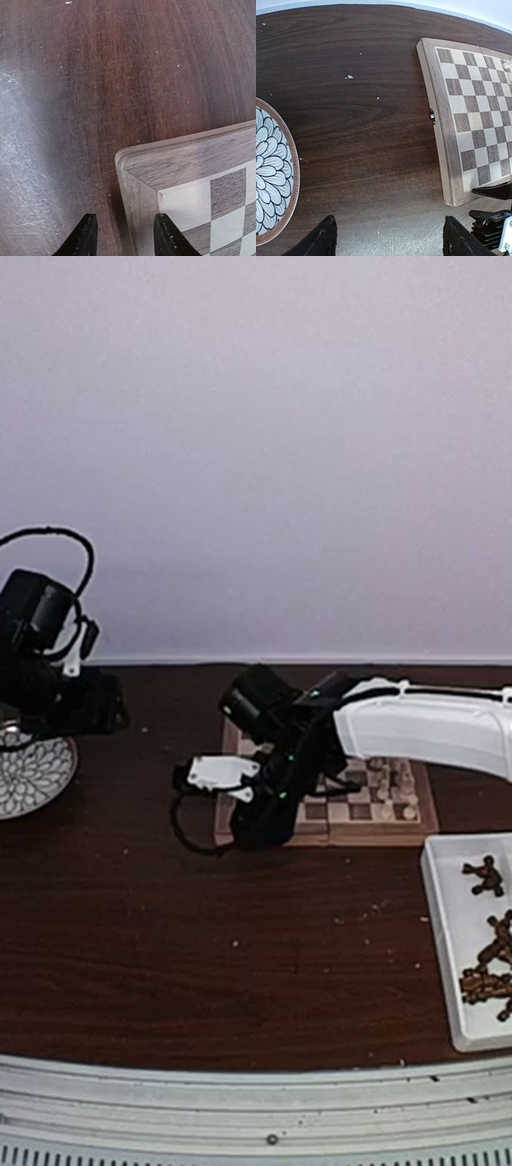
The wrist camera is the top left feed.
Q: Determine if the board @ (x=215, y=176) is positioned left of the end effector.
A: no
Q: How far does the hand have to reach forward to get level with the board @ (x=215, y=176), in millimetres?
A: 14 mm
